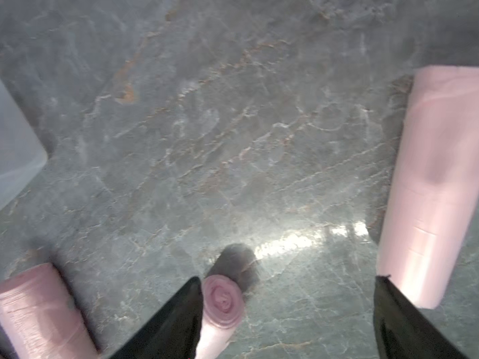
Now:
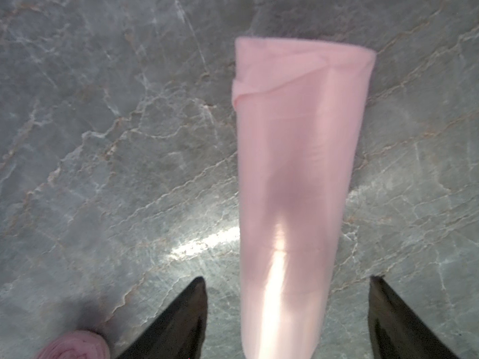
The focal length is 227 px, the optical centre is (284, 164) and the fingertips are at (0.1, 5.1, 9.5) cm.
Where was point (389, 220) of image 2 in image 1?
out of view
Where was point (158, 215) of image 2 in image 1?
[308, 187]
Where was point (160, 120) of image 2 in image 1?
[330, 118]
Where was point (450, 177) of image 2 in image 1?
out of view
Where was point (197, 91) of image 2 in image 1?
[361, 99]
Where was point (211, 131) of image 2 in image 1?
[364, 128]
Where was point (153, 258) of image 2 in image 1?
[295, 222]
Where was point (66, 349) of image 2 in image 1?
[218, 285]
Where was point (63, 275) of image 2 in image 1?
[224, 228]
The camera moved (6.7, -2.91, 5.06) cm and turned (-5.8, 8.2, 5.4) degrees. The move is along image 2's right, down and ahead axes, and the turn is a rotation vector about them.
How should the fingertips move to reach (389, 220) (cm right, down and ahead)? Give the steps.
Same point in image 1: out of view, so can't triangulate
Depth ≈ 12.7 cm
Right of the camera ≈ 5.9 cm
Down from the camera ≈ 2.9 cm
From the fingertips = (right, down, depth) - fingertips = (5.9, 2.9, 12.7) - (0.1, 5.1, 9.5) = (5.8, -2.2, 3.2) cm
Between the fingers? no
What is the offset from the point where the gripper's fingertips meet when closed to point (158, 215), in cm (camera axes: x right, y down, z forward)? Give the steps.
Same point in image 1: (308, 187)
Lens distortion: small
With the camera's turn undone = (308, 187) rotated by (5.8, -8.2, -5.4) degrees = (276, 163)
Shift in x = 276 - 158 = 118 px
Pixels from centre = 276 - 284 = -8 px
Depth = (focal length × move right - pixels from centre × move ahead) / shift = (227 × 6.7 - (-8) × 5.06) / 118 = (1520.9 - (-40.48)) / 118 = 1561.38 / 118 = 13.2 cm
Right of the camera ≈ -7.4 cm
Down from the camera ≈ 2.8 cm
From the fingertips = (right, down, depth) - fingertips = (-7.4, 2.8, 13.2) - (0.1, 5.1, 9.5) = (-7.5, -2.3, 3.7) cm
Between the fingers? no
